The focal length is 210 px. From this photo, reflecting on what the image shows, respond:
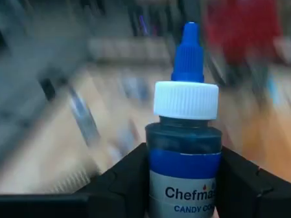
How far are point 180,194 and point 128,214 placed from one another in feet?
0.074

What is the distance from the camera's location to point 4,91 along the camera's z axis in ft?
8.353

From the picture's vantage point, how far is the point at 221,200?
0.080m

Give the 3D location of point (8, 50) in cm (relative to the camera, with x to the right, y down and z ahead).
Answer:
(-213.4, -92.3, 343.7)

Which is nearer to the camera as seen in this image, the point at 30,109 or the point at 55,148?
the point at 55,148

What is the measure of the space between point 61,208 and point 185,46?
0.070m

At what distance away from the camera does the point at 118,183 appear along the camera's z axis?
64mm

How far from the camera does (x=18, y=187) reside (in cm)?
43.1

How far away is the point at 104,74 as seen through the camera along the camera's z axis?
2.635ft

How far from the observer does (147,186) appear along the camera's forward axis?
0.289 ft

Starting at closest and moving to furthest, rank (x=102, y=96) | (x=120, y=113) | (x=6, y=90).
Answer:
1. (x=120, y=113)
2. (x=102, y=96)
3. (x=6, y=90)

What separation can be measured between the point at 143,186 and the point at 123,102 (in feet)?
1.850

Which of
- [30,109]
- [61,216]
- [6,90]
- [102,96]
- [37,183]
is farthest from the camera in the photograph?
[6,90]

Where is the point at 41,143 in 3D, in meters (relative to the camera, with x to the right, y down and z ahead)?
(-0.253, 0.086, 0.529)

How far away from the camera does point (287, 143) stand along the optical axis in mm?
431

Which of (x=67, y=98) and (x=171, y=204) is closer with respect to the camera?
(x=171, y=204)

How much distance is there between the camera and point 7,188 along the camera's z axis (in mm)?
433

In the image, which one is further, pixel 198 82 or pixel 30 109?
pixel 30 109

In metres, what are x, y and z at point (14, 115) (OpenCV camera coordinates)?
(-1.277, 0.065, 2.134)

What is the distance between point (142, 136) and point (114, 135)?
0.070m

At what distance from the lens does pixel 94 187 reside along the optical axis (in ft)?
0.201

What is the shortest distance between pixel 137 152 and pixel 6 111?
2.535 metres
